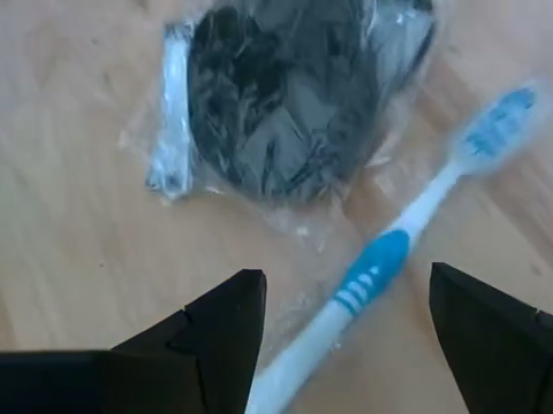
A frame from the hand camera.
[INFO] distance from camera to the spot at (288,390) (mm): 124
[INFO] the blue toothbrush @ (384,270) depth value (mm): 124
[INFO] distance the spot at (285,269) to the blue toothbrush @ (384,270) (mm): 38
[INFO] Euclidean distance the bagged dark disc @ (280,93) to the spot at (308,101) (mm): 13
[INFO] camera depth of the bagged dark disc @ (280,93) (mm): 154
